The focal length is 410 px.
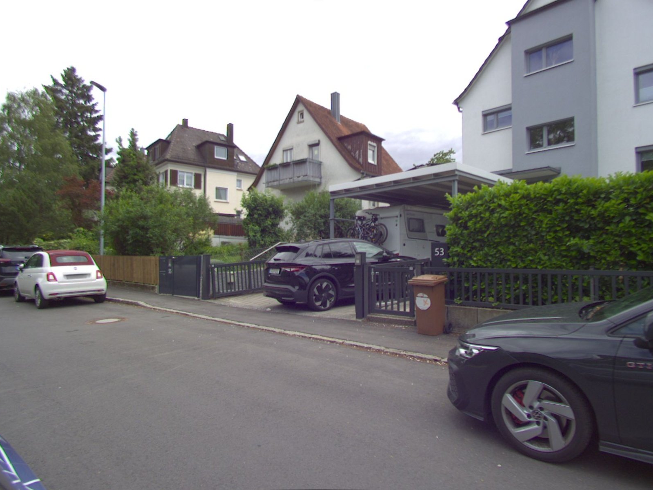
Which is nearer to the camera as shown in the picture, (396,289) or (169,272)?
(396,289)

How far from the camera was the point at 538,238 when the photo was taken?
20.3ft

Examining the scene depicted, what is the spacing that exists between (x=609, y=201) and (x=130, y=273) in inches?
547

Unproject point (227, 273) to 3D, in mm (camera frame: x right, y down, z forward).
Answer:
(-3454, 970, 14190)

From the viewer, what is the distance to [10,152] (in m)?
36.2

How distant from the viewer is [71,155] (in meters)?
40.0

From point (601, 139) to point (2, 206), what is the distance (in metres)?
31.5

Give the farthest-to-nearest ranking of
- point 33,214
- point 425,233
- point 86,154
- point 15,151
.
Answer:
point 86,154
point 15,151
point 33,214
point 425,233

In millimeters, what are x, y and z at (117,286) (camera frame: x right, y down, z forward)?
(-7645, 1459, 14820)

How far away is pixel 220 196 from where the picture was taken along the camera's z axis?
35710 millimetres

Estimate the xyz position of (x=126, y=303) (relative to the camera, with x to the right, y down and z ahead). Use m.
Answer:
(-5.42, 1.54, 10.96)

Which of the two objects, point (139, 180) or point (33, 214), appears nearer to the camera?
point (139, 180)

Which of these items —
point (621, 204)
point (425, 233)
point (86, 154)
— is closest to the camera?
point (621, 204)

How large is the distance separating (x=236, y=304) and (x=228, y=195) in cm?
2650

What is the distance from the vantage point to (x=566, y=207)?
5843mm

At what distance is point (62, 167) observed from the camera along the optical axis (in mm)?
40634

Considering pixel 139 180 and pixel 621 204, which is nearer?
pixel 621 204

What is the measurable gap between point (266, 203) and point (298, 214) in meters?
2.19

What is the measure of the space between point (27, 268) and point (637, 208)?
14.2 meters

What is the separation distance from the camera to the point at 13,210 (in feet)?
81.0

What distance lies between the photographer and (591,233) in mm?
5847

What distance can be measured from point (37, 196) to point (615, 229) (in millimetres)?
32438

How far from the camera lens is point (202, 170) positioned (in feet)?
113
